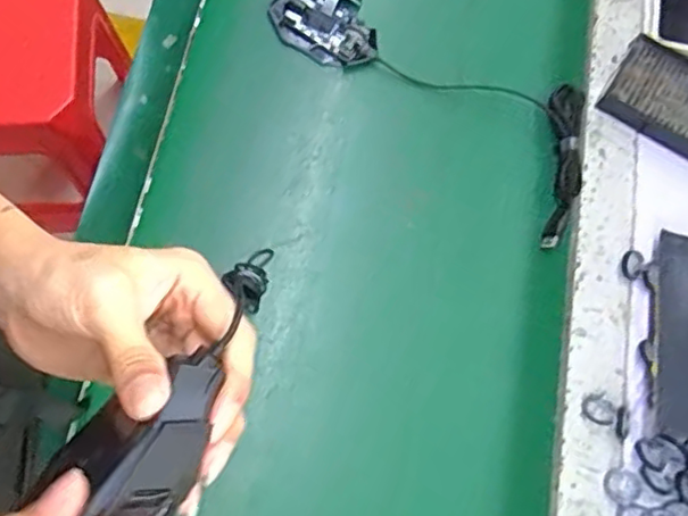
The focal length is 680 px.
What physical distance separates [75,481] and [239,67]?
51.0 cm

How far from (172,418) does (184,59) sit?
0.50 m

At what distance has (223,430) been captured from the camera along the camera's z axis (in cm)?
26.8

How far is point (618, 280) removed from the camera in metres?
0.66

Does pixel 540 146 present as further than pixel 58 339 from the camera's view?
Yes

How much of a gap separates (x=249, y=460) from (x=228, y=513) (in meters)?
0.04

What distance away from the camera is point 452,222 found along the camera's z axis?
663mm

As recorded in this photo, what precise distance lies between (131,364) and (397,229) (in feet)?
1.39

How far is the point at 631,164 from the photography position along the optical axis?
0.69 m

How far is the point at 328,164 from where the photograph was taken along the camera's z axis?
2.146 ft

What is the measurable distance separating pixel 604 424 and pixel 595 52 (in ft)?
1.19

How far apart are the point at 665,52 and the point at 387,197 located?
31.9 cm

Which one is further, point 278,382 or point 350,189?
point 350,189

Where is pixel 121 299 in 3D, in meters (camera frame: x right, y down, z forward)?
(-0.092, 0.017, 0.270)

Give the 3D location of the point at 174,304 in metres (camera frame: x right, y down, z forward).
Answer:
(-0.078, 0.021, 0.300)

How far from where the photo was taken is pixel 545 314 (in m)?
0.65

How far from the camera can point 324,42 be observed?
677mm

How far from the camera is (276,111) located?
655 millimetres

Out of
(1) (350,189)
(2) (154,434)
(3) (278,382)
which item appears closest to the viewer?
(2) (154,434)

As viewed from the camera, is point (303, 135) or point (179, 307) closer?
point (179, 307)

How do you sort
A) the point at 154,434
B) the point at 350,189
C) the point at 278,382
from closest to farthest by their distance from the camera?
the point at 154,434
the point at 278,382
the point at 350,189

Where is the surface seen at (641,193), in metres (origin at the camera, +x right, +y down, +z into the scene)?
(0.272, -0.062, 0.685)

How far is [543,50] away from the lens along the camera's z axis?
0.71 metres
